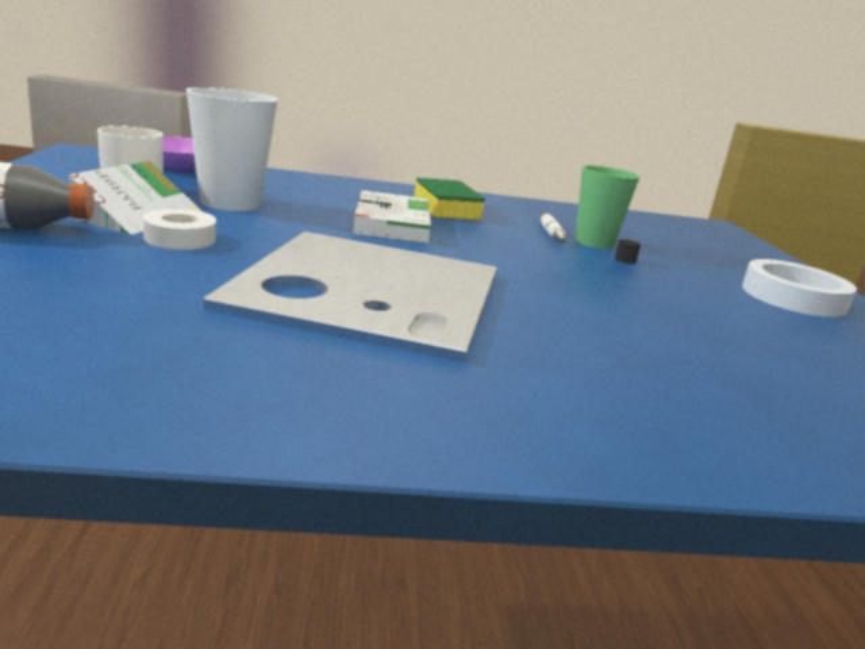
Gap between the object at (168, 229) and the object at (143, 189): 0.8 cm
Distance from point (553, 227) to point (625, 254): 9.4 cm
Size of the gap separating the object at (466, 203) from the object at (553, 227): 7.4 cm
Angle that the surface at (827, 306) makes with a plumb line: 0°
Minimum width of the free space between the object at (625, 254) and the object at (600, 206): 2.7 cm
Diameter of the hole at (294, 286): 5.1 cm
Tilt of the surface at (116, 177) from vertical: 58°
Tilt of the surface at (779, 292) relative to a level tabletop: 90°
